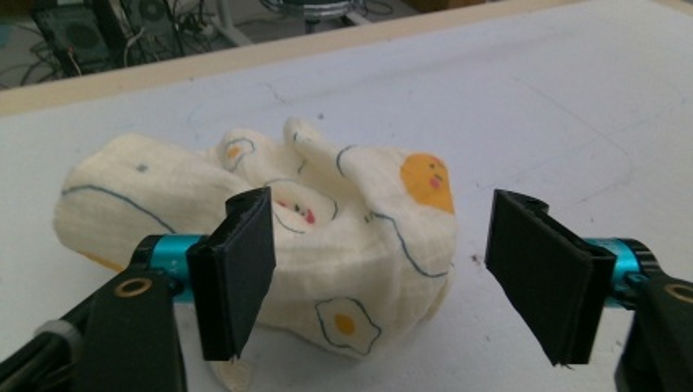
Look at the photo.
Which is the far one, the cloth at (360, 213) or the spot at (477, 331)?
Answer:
the spot at (477, 331)
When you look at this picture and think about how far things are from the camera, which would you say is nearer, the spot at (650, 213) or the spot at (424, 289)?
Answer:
the spot at (424, 289)
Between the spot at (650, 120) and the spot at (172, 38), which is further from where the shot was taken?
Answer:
the spot at (172, 38)
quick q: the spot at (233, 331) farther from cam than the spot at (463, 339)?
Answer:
no
